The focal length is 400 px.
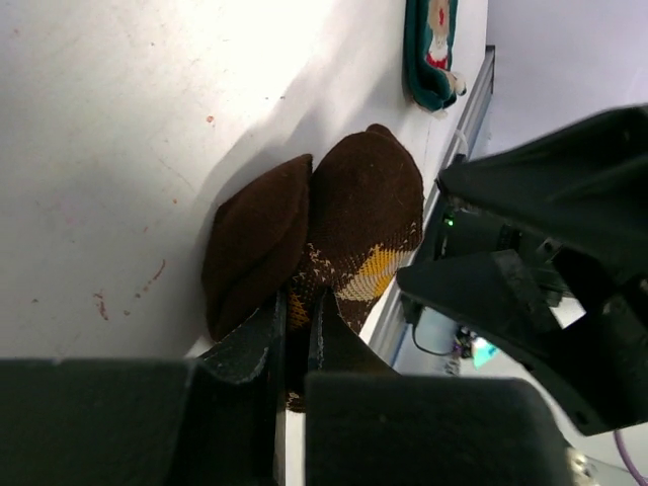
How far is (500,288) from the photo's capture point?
21.4 cm

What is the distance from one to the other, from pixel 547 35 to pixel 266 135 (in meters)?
0.502

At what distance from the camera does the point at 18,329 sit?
0.086 metres

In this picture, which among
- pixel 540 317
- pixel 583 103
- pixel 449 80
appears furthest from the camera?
pixel 583 103

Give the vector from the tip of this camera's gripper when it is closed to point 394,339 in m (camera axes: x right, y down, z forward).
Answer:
(0.074, 0.071, 0.226)

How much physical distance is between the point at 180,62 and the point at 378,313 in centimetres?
25.1

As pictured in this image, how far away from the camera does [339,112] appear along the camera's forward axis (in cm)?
19.4

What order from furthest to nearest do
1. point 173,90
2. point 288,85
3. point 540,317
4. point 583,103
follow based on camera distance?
point 583,103 → point 540,317 → point 288,85 → point 173,90

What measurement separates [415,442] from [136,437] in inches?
0.84

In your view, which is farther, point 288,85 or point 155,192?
point 288,85

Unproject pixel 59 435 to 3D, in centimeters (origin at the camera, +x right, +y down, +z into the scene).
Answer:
(-2.0, 1.5, 3.0)

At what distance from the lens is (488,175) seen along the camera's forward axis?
0.148 meters

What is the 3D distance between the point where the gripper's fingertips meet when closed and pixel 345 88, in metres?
0.106

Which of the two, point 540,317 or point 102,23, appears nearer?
point 102,23

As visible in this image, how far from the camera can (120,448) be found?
0.030 m

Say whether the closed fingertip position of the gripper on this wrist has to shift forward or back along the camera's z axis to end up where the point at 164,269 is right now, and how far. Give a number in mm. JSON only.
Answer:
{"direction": "back", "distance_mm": 30}

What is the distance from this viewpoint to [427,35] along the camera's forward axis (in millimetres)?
248

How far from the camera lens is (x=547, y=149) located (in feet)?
0.502

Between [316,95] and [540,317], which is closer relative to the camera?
[316,95]

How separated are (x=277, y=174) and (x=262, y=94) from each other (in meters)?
0.032

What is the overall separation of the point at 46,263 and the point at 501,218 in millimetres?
138

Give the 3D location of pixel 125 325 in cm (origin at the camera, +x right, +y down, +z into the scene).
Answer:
(-5.5, 2.2, 11.0)

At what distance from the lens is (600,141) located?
0.155 metres

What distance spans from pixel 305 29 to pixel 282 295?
10.5cm

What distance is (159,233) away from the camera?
0.114m

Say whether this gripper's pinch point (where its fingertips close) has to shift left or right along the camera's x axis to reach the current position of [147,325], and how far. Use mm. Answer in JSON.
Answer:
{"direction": "left", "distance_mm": 46}

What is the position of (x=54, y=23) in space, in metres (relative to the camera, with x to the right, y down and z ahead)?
(-0.055, -0.045, 0.080)
